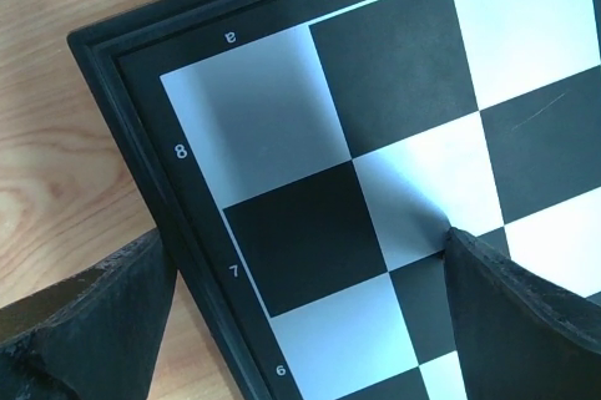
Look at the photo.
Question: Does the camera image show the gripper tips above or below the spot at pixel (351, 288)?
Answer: Above

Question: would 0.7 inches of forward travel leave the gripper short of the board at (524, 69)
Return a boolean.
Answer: True

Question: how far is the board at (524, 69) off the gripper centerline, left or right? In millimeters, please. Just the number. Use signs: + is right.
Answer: 59

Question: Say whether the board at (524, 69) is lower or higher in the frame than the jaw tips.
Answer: Higher

